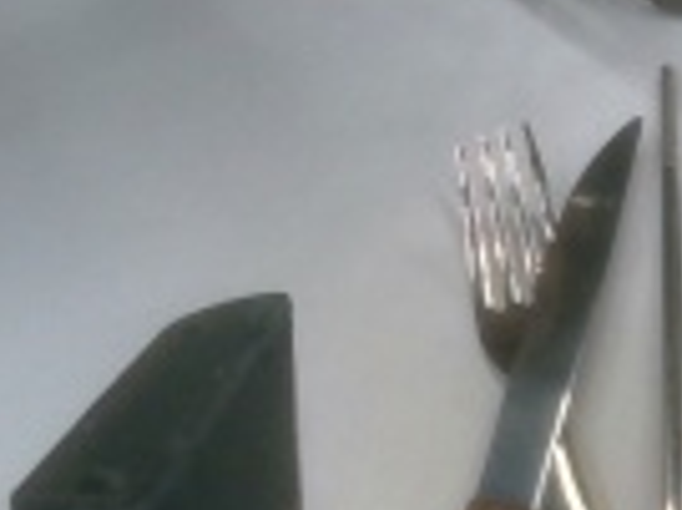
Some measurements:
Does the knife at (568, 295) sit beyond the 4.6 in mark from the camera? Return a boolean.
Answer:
True
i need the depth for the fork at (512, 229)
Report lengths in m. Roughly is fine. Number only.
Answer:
0.26
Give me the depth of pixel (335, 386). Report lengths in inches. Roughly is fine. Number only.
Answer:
10
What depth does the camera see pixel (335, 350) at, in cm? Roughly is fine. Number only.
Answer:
25
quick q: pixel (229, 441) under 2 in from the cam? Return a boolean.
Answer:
False
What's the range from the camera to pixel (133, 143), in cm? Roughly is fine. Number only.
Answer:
33
